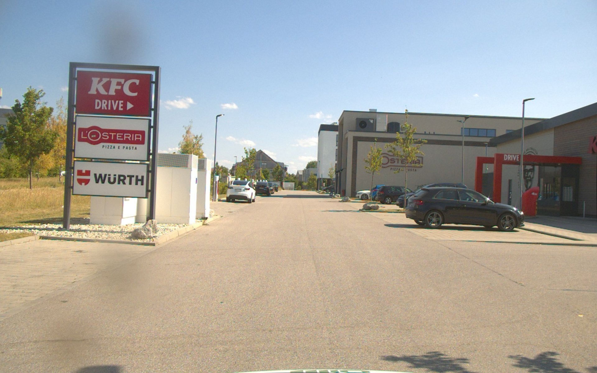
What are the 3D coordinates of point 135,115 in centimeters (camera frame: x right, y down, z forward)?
(-449, -172, 1339)

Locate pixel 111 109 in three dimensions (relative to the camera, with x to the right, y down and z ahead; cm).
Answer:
(-518, -191, 1352)

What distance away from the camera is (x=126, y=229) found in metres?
14.1

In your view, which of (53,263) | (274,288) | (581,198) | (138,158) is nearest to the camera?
(274,288)

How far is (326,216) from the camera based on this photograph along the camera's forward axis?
76.0ft

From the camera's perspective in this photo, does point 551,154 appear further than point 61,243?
Yes

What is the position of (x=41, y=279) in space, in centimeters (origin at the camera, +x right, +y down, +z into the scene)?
(-408, 143, 782)

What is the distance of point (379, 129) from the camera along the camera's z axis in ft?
185

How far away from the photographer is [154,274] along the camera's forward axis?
329 inches

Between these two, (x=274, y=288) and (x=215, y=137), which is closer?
(x=274, y=288)

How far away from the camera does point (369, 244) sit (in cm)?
1258

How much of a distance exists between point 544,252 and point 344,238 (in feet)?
16.1

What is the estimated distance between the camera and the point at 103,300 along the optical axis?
6.49 meters

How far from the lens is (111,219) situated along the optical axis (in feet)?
49.7

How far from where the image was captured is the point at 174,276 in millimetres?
8171

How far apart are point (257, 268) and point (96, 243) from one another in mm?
5024

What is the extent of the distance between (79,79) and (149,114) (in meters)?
2.06

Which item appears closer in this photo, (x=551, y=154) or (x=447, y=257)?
(x=447, y=257)

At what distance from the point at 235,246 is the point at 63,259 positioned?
385 cm

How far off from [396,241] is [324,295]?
6.37 metres

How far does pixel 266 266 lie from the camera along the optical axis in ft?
30.1

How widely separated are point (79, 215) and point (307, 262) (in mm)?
12240

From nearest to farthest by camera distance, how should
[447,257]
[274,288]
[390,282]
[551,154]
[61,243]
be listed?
[274,288], [390,282], [447,257], [61,243], [551,154]
